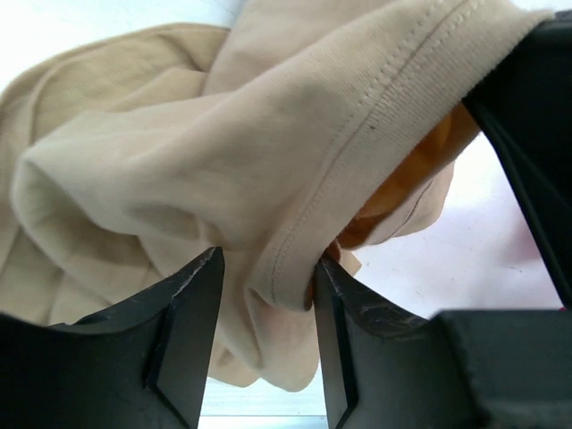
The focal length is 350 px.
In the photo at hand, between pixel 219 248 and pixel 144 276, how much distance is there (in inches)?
3.07

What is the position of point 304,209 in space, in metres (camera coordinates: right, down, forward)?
(0.008, -0.003, 0.118)

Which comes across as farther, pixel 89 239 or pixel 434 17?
pixel 89 239

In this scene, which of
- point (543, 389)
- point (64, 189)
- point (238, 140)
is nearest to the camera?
point (543, 389)

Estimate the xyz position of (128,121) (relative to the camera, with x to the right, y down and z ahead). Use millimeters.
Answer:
(-70, -45, 162)

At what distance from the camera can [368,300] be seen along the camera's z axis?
90mm

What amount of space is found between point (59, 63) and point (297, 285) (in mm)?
184

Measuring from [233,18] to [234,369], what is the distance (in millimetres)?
248

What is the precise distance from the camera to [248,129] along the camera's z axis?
0.106 meters

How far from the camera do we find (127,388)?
6.3 centimetres

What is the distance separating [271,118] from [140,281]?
0.139 meters

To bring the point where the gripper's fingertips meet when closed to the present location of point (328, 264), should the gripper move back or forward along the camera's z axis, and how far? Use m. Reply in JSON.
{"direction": "back", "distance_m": 0.028}

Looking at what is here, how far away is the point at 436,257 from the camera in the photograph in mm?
316

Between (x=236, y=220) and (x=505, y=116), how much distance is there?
3.47 inches

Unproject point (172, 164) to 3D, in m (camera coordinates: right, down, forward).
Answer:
(-0.035, -0.018, 0.116)

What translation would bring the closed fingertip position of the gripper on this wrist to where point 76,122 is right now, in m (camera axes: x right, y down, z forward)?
(-0.097, -0.065, 0.025)

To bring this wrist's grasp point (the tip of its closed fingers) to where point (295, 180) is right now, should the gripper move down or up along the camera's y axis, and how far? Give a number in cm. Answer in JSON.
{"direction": "up", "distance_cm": 2.9}

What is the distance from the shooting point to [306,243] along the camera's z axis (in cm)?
12.4

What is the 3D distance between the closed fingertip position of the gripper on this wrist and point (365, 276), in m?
0.166

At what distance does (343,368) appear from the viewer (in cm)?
7.8

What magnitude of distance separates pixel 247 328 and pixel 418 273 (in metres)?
0.200

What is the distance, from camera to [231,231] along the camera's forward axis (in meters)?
0.134

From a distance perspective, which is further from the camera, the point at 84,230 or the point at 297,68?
the point at 84,230

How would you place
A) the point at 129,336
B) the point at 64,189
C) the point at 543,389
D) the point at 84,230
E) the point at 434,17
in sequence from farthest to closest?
the point at 84,230 → the point at 64,189 → the point at 434,17 → the point at 129,336 → the point at 543,389

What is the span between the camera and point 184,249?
0.582 feet

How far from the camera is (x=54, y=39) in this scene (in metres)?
0.202
